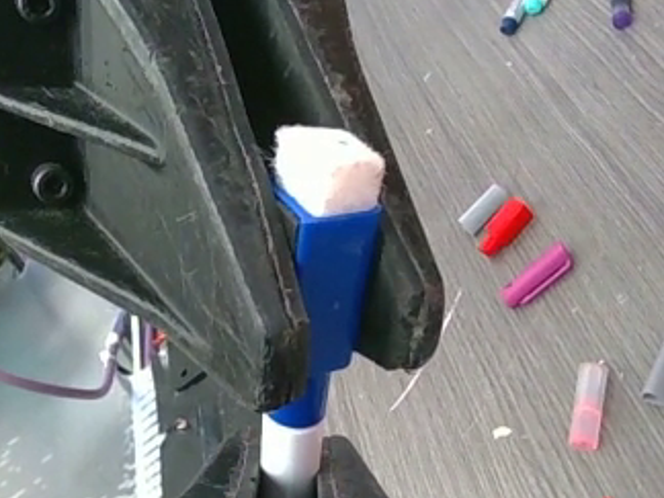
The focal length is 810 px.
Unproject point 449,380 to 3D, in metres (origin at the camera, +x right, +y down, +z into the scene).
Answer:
(0.063, 0.070, 0.427)

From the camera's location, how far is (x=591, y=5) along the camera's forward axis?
1.719 feet

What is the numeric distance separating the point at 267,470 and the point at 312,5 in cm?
6.7

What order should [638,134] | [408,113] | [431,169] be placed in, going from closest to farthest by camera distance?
[638,134]
[431,169]
[408,113]

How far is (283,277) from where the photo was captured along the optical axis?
0.093 metres

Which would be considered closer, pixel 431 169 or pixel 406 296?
pixel 406 296

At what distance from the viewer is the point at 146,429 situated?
0.570 metres

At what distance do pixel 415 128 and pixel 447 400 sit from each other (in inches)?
8.67

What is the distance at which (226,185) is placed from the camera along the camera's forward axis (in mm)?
95

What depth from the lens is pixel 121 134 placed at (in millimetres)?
114

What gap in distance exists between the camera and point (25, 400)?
2.342ft

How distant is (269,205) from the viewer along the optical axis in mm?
96

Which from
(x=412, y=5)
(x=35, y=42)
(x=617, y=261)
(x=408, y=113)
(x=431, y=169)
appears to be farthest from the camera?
(x=412, y=5)

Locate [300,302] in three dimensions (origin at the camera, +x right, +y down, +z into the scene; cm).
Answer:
(-0.4, 0.6, 9.3)

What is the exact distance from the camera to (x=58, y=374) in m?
0.709

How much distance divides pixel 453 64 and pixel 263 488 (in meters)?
0.499

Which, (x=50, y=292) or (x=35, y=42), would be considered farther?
(x=50, y=292)

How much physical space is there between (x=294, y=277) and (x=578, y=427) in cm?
29.4

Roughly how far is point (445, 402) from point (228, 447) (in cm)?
30.4

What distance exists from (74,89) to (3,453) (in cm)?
64.1

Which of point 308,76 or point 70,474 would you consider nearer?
point 308,76

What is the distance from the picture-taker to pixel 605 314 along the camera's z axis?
0.389 m

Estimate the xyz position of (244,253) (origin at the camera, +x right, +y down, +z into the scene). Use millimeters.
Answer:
(-10, 1, 93)
